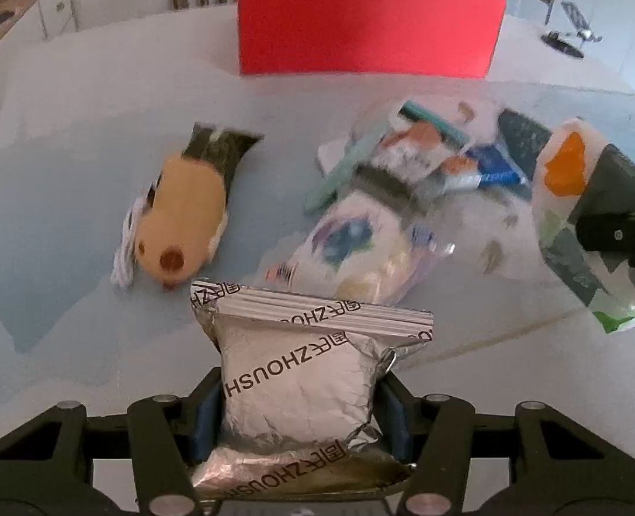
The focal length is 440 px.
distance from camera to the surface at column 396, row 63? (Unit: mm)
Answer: Around 408 mm.
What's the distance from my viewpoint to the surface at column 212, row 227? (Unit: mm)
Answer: Around 231 mm.
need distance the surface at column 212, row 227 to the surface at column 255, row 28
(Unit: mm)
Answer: Around 231 mm.
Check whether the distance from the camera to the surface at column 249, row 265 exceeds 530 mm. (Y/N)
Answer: N.
